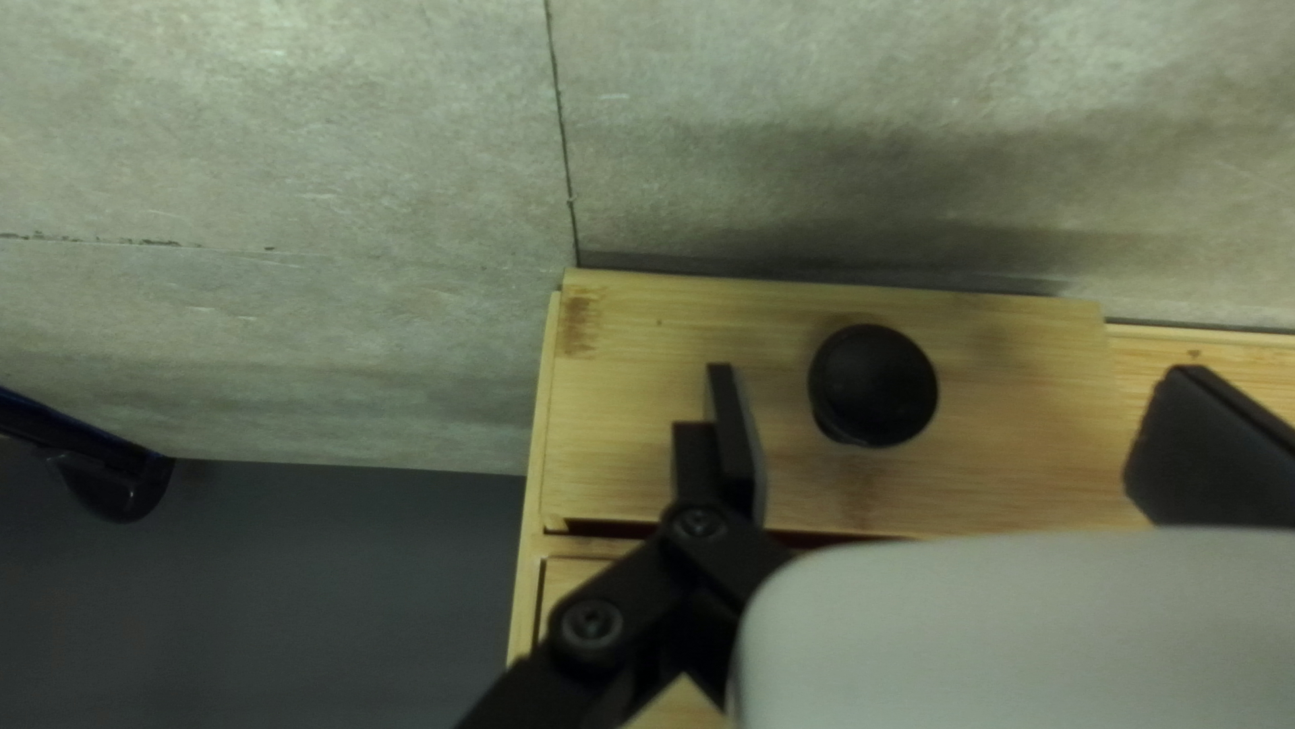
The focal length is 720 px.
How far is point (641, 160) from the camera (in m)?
0.172
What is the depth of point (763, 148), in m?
0.166
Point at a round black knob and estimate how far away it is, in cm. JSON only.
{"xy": [874, 391], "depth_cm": 18.9}
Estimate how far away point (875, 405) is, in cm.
18.7
